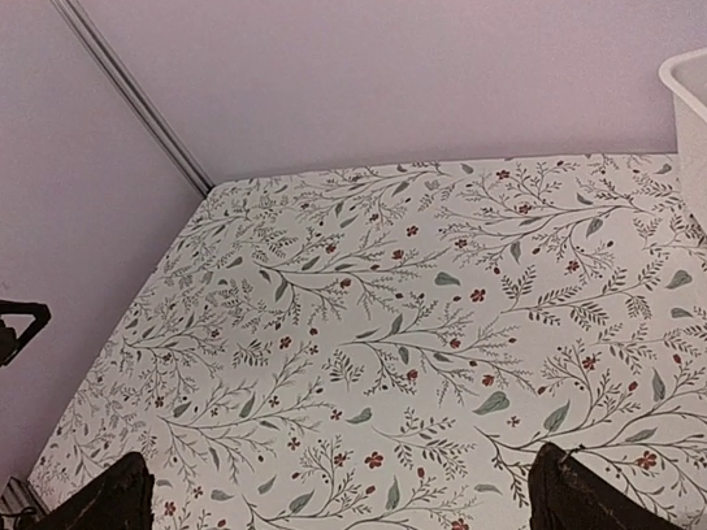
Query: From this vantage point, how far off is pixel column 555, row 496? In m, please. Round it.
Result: Its depth is about 0.08 m.
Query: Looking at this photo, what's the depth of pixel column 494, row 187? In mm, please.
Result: Depth: 552 mm.
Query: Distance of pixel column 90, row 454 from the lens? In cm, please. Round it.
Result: Roughly 54 cm.
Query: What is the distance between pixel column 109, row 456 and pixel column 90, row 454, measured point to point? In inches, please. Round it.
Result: Best guess: 2 in.
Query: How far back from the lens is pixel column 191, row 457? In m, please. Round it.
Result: Pixel column 191, row 457 sits about 0.47 m away.
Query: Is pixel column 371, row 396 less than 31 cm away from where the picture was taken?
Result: no
